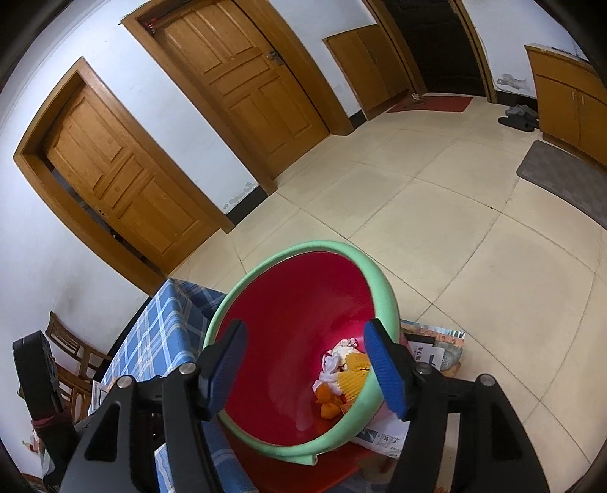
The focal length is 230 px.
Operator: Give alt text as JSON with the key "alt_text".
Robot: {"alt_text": "A robot gripper above a round tub with a green rim and red inside, holding a few small items, in a tiled room with wooden doors."}
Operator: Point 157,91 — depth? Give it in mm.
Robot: 1012 mm.
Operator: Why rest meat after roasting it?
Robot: Resting lets the juices settle so the meat stays moist when it is cut.
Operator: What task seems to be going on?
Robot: Picking up or dropping items in a tub
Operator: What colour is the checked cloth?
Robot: The checked cloth is blue and white.
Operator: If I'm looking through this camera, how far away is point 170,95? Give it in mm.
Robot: Roughly 1077 mm from the viewpoint.
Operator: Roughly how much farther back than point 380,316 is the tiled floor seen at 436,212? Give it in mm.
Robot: Roughly 695 mm.
